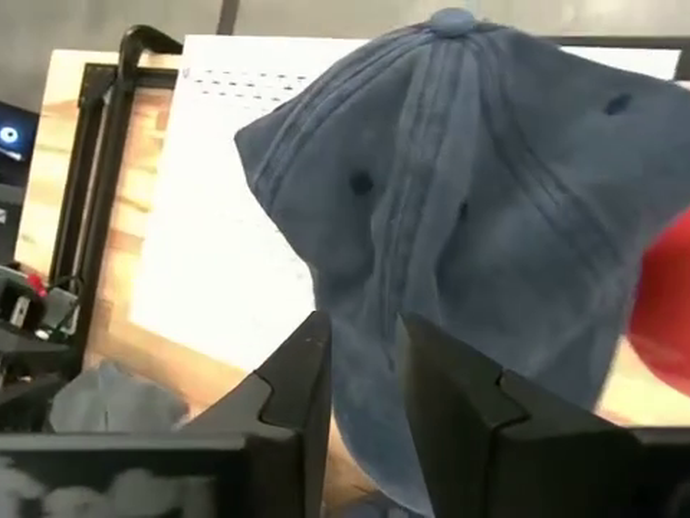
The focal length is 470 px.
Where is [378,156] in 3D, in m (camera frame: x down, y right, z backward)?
(-0.034, 0.011, -0.156)

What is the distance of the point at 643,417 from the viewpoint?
36.2 centimetres

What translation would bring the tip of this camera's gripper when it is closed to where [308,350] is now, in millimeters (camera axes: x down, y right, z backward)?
(-3, -13, 26)

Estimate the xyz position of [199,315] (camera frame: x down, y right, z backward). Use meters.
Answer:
(0.042, -0.107, -0.341)

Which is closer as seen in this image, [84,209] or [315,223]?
[315,223]

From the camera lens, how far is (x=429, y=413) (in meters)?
0.08

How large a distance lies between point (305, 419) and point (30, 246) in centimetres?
71.4

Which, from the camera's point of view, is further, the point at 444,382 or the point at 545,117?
the point at 545,117

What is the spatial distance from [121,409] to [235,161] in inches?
13.50

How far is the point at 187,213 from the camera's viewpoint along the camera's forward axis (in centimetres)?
34.7

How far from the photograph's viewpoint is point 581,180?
0.15m

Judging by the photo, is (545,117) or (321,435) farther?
(545,117)

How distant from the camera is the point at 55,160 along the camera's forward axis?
0.62 metres

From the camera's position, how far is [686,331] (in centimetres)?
20.8

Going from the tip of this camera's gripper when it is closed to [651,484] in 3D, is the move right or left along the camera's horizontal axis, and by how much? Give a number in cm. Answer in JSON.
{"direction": "right", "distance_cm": 1.7}

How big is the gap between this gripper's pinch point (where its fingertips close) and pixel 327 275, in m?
0.07

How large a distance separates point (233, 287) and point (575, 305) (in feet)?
0.77

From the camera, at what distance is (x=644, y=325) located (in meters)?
0.22

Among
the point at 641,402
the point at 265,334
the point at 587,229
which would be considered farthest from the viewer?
the point at 641,402

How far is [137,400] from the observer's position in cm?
51.2

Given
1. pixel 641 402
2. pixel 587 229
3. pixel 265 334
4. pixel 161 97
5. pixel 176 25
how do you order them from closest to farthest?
pixel 587 229 < pixel 265 334 < pixel 641 402 < pixel 161 97 < pixel 176 25

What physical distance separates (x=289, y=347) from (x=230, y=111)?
287mm

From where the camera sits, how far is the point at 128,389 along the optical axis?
20.27 inches

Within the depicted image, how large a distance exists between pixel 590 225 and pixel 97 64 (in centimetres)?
63.4

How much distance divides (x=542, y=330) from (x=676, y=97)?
0.08m

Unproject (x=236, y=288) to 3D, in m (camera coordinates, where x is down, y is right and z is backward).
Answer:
(0.021, -0.077, -0.328)

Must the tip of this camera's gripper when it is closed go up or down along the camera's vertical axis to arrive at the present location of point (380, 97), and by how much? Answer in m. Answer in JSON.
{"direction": "up", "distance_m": 0.071}
